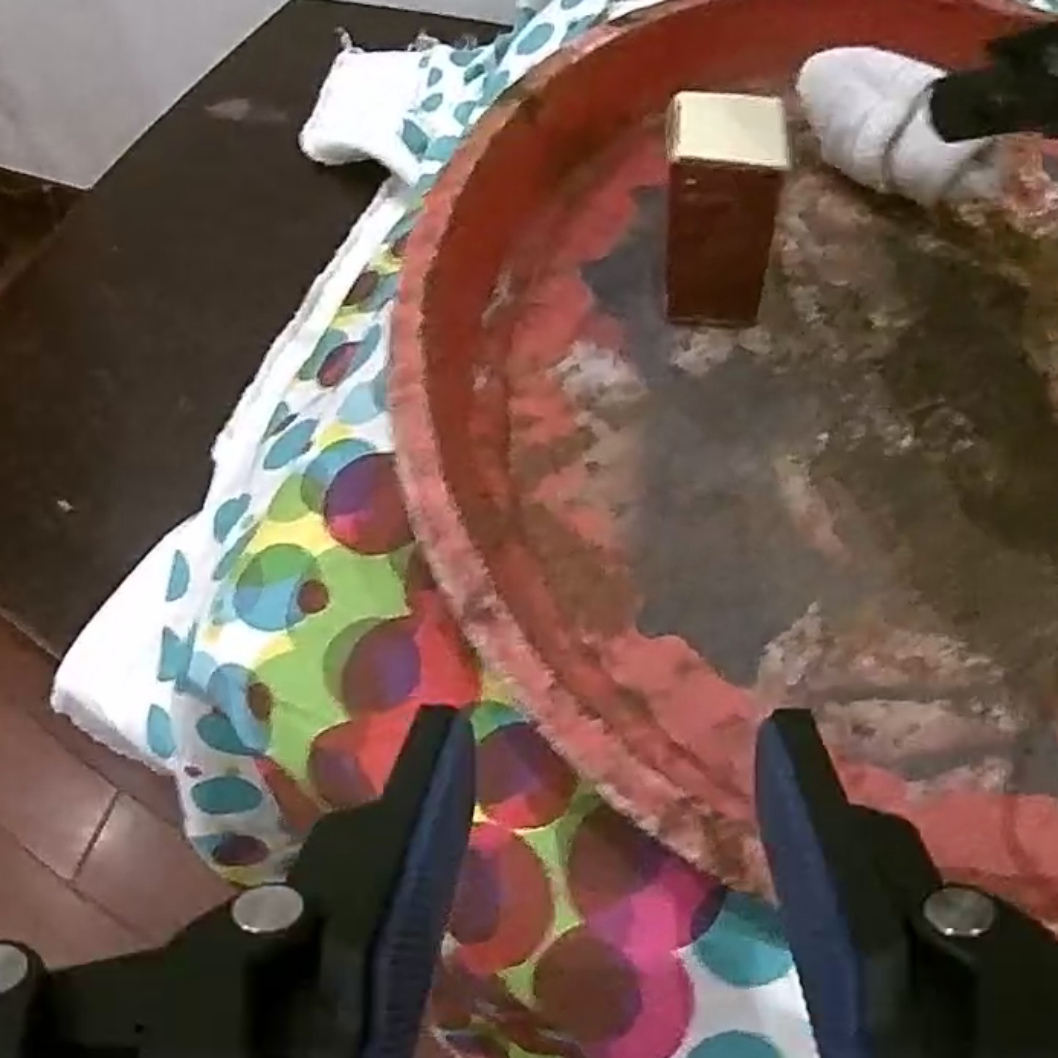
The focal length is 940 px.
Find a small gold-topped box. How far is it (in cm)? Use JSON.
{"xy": [719, 212], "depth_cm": 22.8}
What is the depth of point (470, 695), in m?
0.213
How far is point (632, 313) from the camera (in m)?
0.270
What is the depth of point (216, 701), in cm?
22.0
